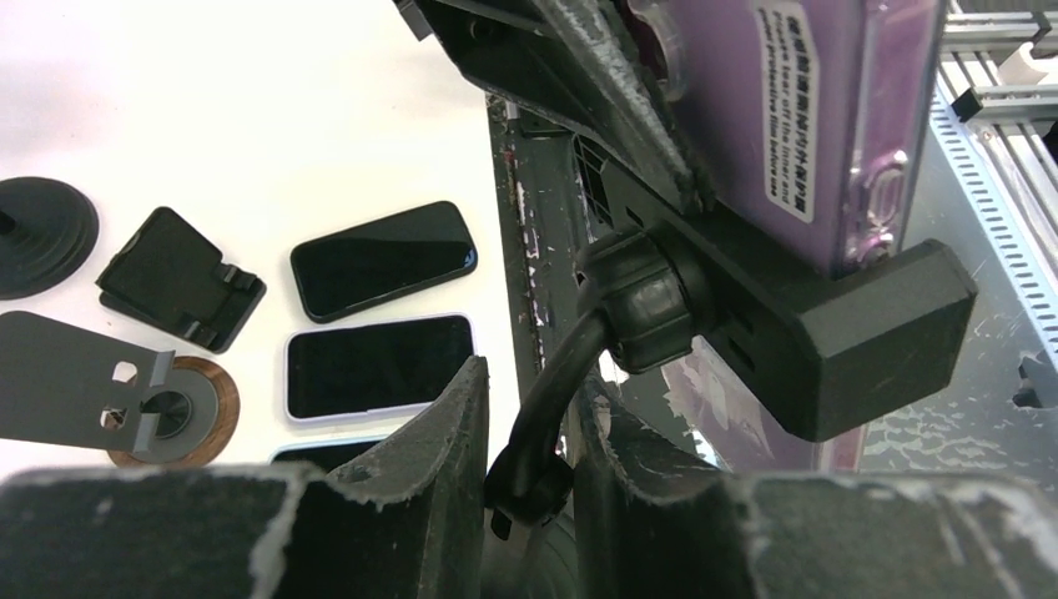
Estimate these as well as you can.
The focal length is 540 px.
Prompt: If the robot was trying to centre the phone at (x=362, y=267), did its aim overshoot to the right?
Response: Yes

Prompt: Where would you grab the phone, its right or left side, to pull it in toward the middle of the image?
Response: Right

